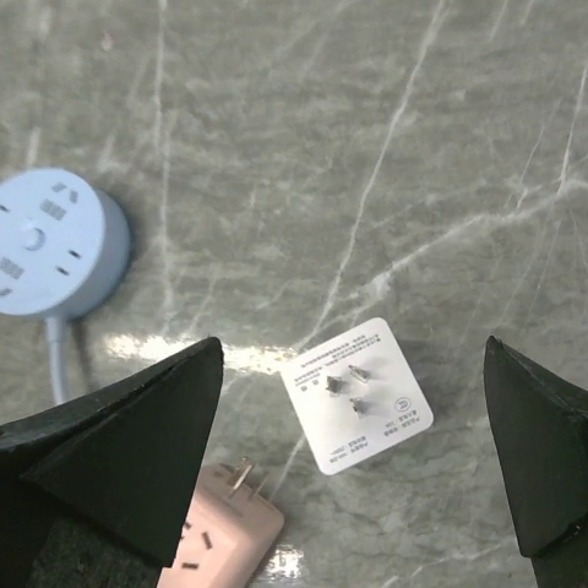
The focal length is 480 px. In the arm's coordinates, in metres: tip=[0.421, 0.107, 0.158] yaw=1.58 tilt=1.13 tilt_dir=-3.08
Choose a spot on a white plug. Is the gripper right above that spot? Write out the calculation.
White plug: pixel (355, 393)
Where the gripper would land: (379, 373)
Gap right in the picture ≈ -0.011 m
Gap up in the picture ≈ -0.010 m
Picture right, in the arm's axes = (cos(yaw), sin(yaw)) = (cos(1.58), sin(1.58)) = (-0.009, 1.000)
Picture up, in the arm's axes = (-sin(yaw), cos(yaw)) = (-1.000, -0.009)
Move = gap right × picture right + gap up × picture up = -0.011 × (-0.009, 1.000) + (-0.010) × (-1.000, -0.009) = (0.010, -0.011) m
New position = tip + move = (0.421, 0.107) + (0.010, -0.011) = (0.431, 0.096) m
Distance to move = √(0.010² + (-0.011)²) = 0.015 m
Lined up (within 0.02 m)? 0.015 < 0.02, so yes
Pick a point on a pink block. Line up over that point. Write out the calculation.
Pink block: pixel (216, 539)
Where the gripper would land: (379, 373)
Gap right in the picture ≈ -0.079 m
Gap up in the picture ≈ -0.078 m
Picture right, in the arm's axes = (cos(yaw), sin(yaw)) = (cos(1.58), sin(1.58)) = (-0.009, 1.000)
Picture up, in the arm's axes = (-sin(yaw), cos(yaw)) = (-1.000, -0.009)
Move = gap right × picture right + gap up × picture up = -0.079 × (-0.009, 1.000) + (-0.078) × (-1.000, -0.009) = (0.079, -0.078) m
New position = tip + move = (0.421, 0.107) + (0.079, -0.078) = (0.500, 0.029) m
Distance to move = √(0.079² + (-0.078)²) = 0.111 m
Lined up to begin with (within 0.02 m)? 0.111 ≥ 0.02, so no
